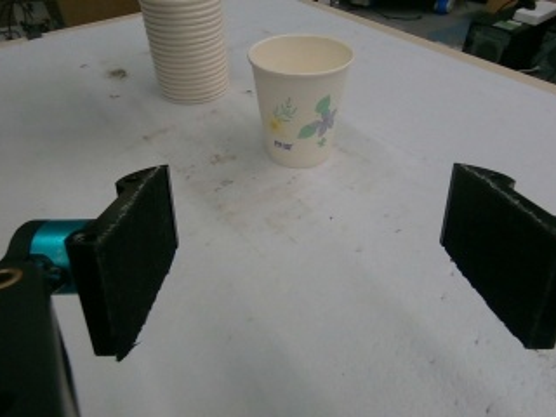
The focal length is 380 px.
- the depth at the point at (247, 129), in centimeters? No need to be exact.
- 34 centimeters.
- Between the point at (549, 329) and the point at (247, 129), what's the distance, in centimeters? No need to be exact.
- 29 centimeters.
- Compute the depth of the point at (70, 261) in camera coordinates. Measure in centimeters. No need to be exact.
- 7 centimeters.
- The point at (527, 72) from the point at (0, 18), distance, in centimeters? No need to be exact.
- 257 centimeters.
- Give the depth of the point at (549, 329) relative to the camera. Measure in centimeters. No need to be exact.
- 8 centimeters.
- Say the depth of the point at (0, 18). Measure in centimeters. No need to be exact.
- 200 centimeters.
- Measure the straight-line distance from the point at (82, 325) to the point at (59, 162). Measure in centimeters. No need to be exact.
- 16 centimeters.
